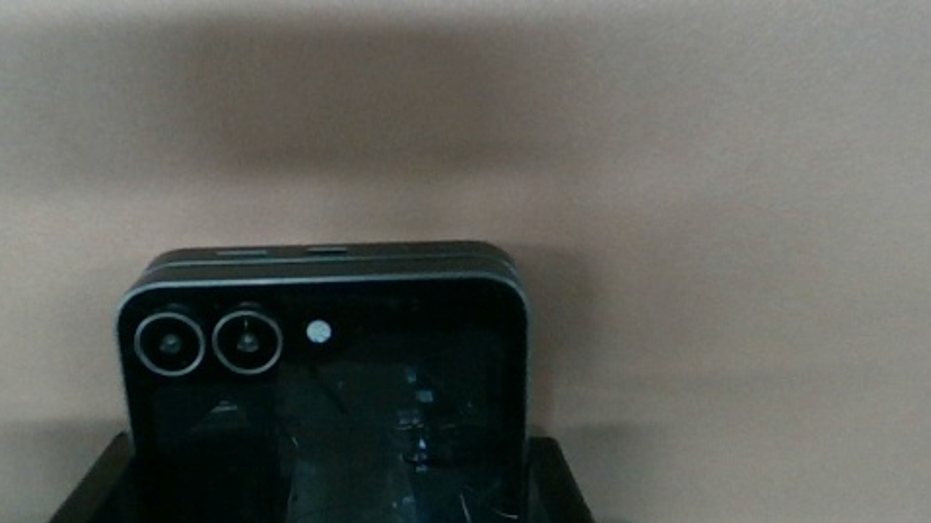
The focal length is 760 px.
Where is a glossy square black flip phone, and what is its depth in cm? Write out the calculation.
Location: (327, 395)
Edge pixels: (135, 440), (525, 440)
Apparent size = 525 - 135 = 390 px
True size ≈ 7.0 cm
Depth = focal length · true size / apparent size = 760 · 7.0 / 390 = 13.6 cm
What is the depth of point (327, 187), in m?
0.136
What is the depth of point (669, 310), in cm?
14.4
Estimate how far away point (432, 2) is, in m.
0.127
